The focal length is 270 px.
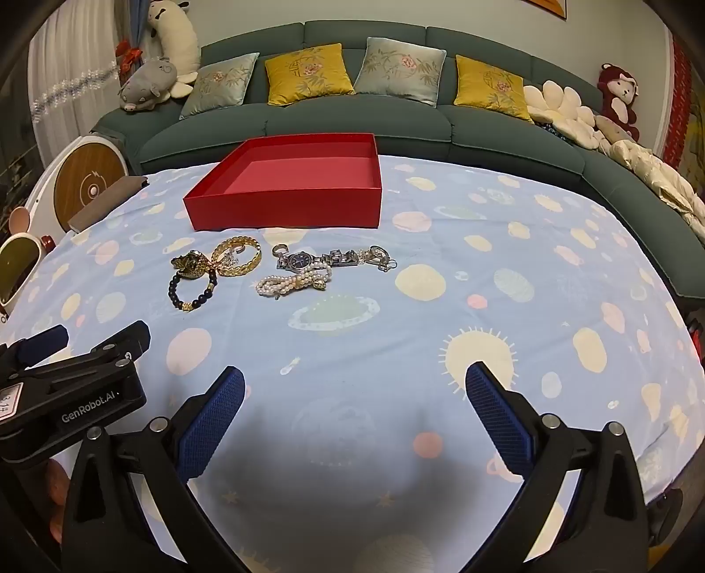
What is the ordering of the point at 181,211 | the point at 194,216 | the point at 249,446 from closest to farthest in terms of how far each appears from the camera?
the point at 249,446, the point at 194,216, the point at 181,211

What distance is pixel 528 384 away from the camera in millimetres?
171

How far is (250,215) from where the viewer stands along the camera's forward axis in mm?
294

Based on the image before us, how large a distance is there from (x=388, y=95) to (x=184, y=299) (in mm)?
1296

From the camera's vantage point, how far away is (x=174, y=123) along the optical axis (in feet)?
3.439

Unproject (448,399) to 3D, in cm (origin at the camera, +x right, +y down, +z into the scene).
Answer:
(6.7, 7.9, 17.0)

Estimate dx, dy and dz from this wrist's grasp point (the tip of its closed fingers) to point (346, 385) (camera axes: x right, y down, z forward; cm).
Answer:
(-0.5, 3.2, 5.1)

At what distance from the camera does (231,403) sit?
0.305 feet

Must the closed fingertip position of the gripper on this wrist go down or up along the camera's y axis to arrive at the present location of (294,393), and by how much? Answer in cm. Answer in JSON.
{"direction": "down", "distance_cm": 3.7}

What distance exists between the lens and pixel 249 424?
157 millimetres

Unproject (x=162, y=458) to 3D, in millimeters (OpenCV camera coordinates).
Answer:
(-50, 45, 47)

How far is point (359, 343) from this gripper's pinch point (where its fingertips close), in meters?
0.075

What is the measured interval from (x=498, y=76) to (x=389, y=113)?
76.1 centimetres

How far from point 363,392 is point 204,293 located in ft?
0.571

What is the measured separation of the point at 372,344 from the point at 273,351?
7.5 cm

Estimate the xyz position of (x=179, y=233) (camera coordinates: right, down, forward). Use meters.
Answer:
(-0.237, -0.072, 0.311)

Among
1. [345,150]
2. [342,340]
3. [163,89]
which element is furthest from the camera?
[163,89]

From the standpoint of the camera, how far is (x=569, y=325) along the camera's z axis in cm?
20.7

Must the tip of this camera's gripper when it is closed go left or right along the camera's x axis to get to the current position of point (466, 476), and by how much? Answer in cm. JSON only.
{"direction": "right", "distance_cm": 7.1}

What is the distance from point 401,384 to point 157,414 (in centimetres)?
18.9

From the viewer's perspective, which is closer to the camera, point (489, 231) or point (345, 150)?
point (489, 231)

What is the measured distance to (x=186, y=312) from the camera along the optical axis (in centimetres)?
22.0

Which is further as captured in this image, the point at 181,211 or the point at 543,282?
the point at 181,211

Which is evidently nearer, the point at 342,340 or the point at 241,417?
the point at 241,417

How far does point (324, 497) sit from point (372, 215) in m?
0.267

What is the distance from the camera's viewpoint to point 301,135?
424 mm

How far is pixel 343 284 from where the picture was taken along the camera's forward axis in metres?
0.247
